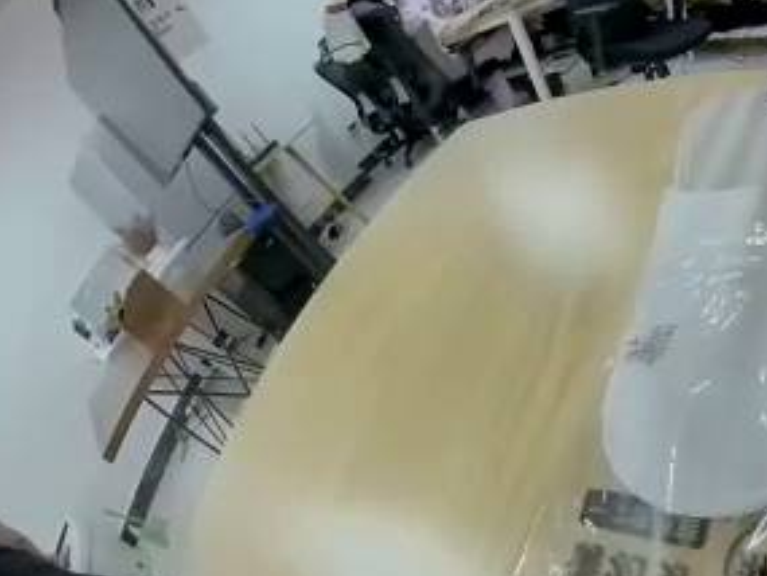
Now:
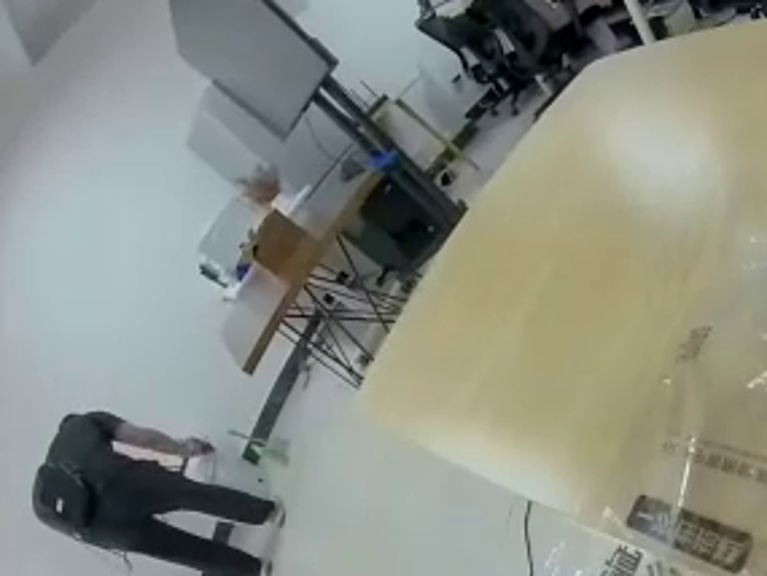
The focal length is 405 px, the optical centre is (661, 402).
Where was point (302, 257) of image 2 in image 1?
[167, 324]
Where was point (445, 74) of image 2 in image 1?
[340, 120]
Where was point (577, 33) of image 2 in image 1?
[473, 86]
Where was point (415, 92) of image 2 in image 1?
[307, 139]
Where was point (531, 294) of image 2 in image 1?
[361, 412]
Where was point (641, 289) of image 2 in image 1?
[479, 415]
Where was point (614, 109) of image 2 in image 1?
[489, 172]
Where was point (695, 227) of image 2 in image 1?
[544, 331]
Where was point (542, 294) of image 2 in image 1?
[372, 413]
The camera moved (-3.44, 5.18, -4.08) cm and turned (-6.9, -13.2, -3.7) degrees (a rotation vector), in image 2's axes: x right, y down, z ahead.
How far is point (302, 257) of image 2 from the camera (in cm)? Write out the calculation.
In image 1: (167, 324)
Lens distortion: too large to triangulate
Depth ~ 86.5 cm
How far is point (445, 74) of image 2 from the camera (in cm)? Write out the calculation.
In image 1: (340, 120)
Lens distortion: too large to triangulate
Depth ~ 259.2 cm
